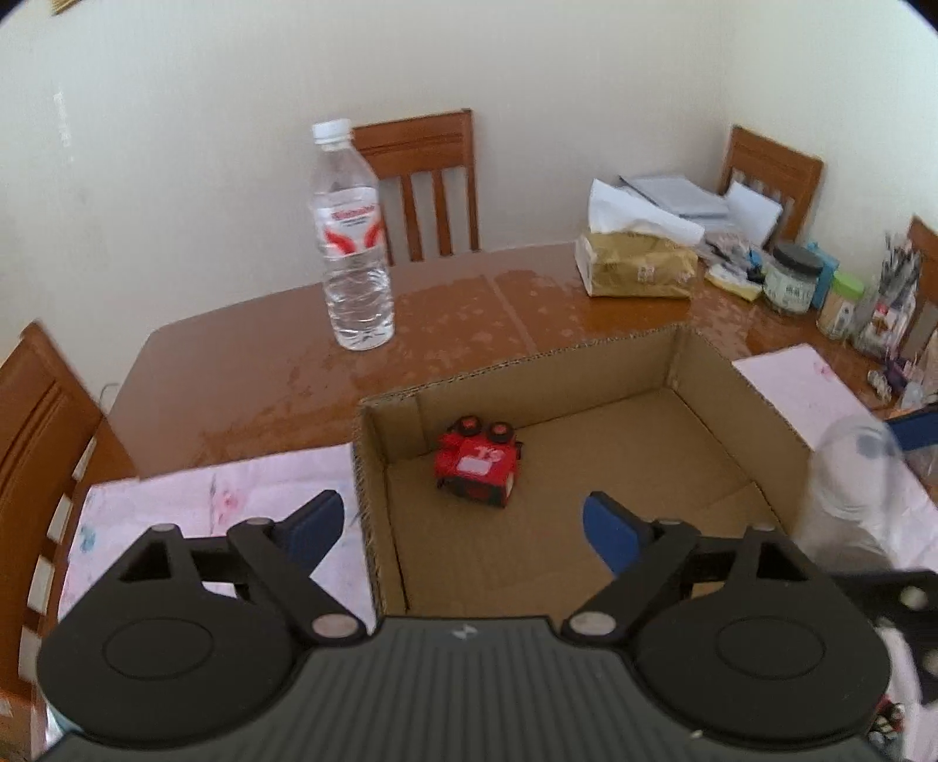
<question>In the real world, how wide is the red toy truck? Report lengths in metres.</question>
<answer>0.05 m.</answer>
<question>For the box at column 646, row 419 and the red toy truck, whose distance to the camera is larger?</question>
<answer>The box.</answer>
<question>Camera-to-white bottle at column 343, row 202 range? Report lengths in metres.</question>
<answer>0.33 m.</answer>
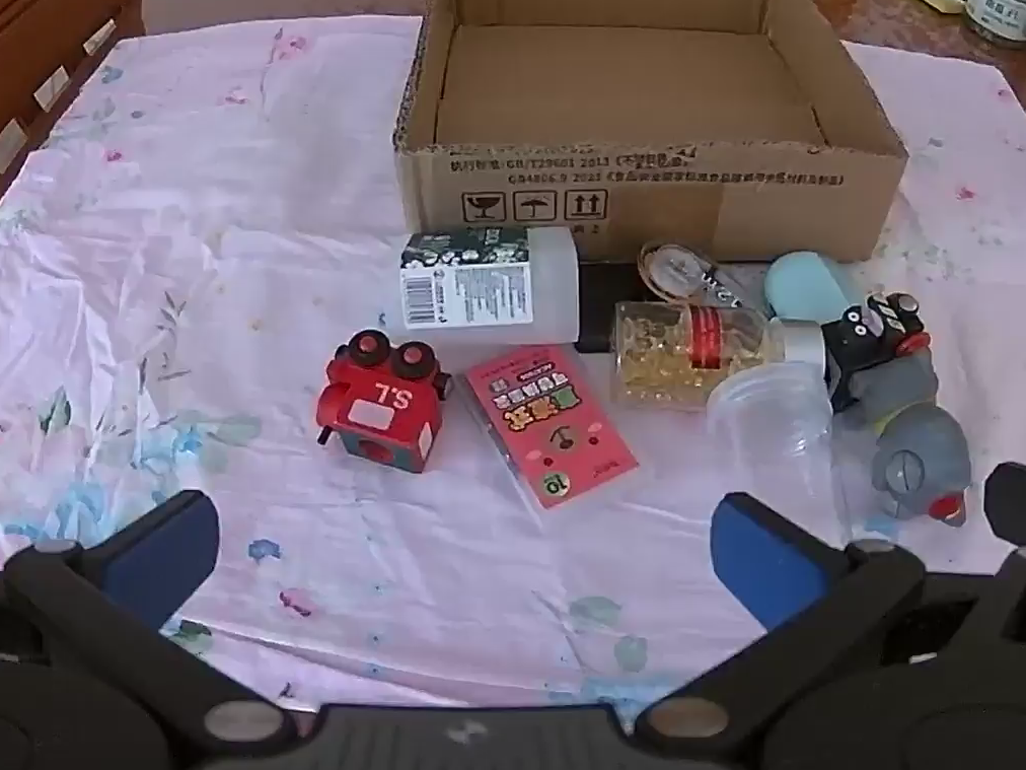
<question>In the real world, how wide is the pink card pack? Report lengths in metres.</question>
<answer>0.05 m.</answer>
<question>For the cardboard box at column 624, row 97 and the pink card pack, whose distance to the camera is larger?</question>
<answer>The cardboard box.</answer>
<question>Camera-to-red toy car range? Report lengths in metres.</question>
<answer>0.31 m.</answer>
